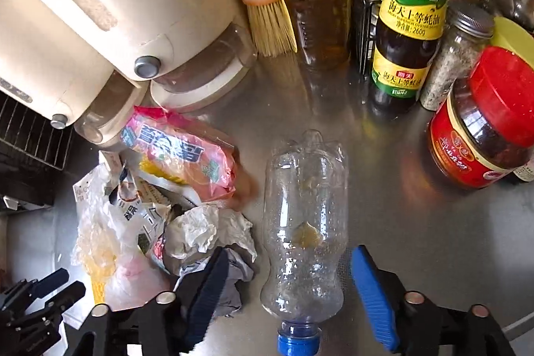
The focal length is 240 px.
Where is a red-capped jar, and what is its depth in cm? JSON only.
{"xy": [486, 148], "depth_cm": 11.8}
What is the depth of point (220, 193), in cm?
20.6
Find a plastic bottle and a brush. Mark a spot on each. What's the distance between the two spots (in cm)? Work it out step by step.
Plastic bottle: at (305, 212), depth ≈ 15.9 cm
Brush: at (270, 26), depth ≈ 21.7 cm
Difference across the image ≈ 19.6 cm
Depth difference = 21.7 − 15.9 = 5.8 cm
Total distance = √(difference across the image² + depth difference²) = √(19.6² + 5.8²) = 20.4 cm
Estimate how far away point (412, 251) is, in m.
0.182
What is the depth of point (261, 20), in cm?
21.0
